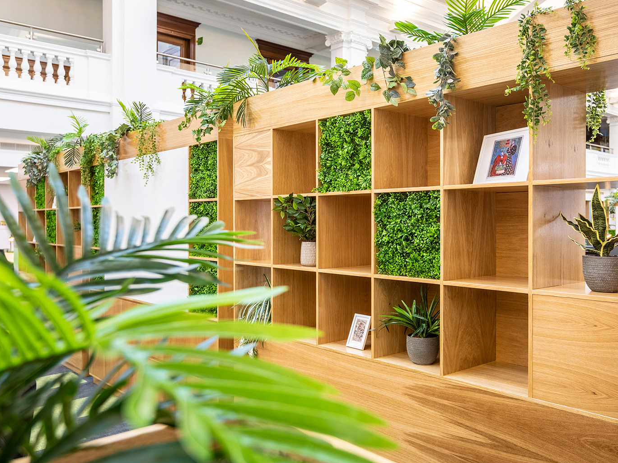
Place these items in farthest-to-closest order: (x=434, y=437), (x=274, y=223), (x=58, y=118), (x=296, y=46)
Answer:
(x=296, y=46) → (x=58, y=118) → (x=274, y=223) → (x=434, y=437)

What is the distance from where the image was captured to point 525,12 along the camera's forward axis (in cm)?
215

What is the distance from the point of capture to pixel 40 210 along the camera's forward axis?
722 centimetres

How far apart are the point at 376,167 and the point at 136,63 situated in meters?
6.70

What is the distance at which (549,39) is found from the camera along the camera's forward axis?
208 cm

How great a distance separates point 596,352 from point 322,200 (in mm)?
1718

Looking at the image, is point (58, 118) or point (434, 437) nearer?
point (434, 437)

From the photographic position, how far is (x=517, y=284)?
2.31 metres

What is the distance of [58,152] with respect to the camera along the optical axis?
6.62 m

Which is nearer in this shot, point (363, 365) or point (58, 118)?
point (363, 365)

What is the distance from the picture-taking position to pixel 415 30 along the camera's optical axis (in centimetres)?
263

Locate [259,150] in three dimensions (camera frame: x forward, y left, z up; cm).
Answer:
(358, 31, 53)

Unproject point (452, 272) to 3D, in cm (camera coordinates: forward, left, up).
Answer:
(254, -69, -20)

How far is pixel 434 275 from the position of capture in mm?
2558

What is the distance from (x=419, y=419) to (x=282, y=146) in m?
1.87

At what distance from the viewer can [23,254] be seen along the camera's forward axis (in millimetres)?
757

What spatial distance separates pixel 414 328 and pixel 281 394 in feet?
7.93

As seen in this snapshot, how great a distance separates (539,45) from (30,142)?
8.46m

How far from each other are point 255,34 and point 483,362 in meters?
10.3

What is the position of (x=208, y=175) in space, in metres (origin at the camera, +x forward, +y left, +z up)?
(4.05, 0.72, 0.41)

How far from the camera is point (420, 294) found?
9.83 feet

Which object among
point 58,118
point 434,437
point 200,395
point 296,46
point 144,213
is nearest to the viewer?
point 200,395

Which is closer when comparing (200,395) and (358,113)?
(200,395)
